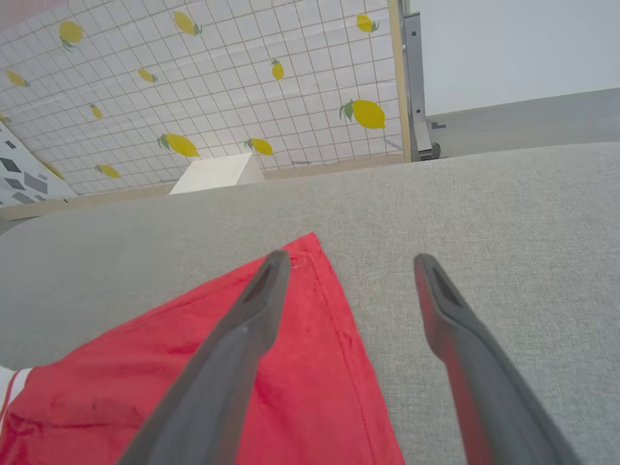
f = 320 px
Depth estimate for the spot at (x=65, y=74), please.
92.4 centimetres
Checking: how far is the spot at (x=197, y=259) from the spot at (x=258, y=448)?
21.5 centimetres
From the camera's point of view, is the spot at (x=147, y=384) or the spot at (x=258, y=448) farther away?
the spot at (x=147, y=384)
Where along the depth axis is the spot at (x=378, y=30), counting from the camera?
69.9 centimetres
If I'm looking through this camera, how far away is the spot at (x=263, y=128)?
93.9 centimetres
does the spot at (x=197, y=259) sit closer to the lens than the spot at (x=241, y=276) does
no
